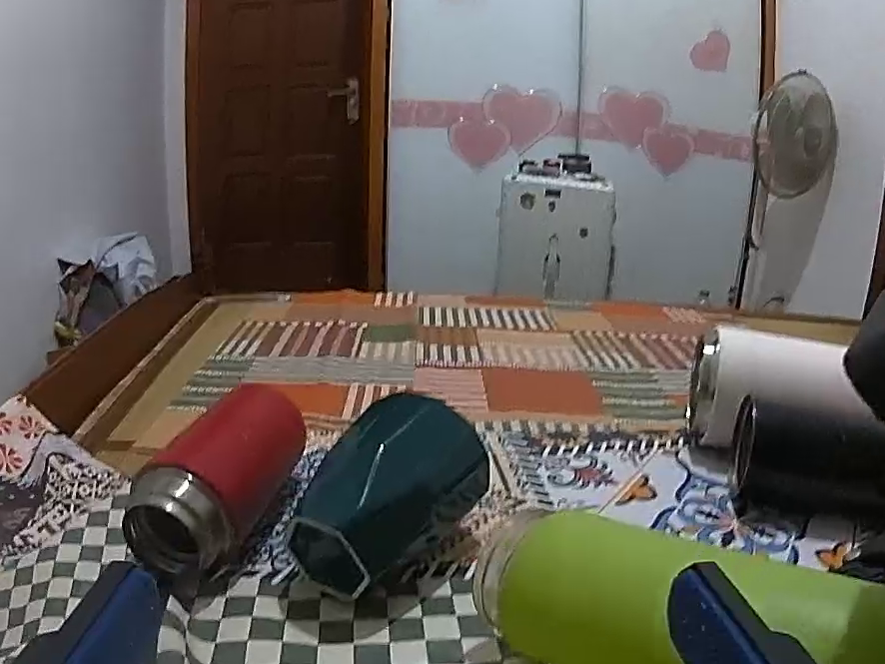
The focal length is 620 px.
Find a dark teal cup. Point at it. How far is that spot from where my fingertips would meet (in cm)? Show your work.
Where the fingertips would meet: pixel (413, 552), depth: about 13.1 cm
Dark teal cup: pixel (385, 497), depth: about 24.9 cm
Ahead = object depth - fingertip depth = 24.9 - 13.1 = 11.8 cm
Right of the fingertips: about -1.2 cm
Down from the fingertips: about 0.8 cm
Straight-line distance = sqrt(ahead^2 + right^2 + down^2) = sqrt(11.8^2 + (-1.2)^2 + 0.8^2) = 11.9 cm
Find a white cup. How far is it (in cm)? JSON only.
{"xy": [774, 377], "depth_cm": 34.6}
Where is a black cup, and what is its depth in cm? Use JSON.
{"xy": [814, 457], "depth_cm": 29.2}
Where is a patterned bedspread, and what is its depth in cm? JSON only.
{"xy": [514, 367], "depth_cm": 104.2}
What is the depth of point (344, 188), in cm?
268.5
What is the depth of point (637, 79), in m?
1.96
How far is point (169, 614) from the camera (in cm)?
23.1
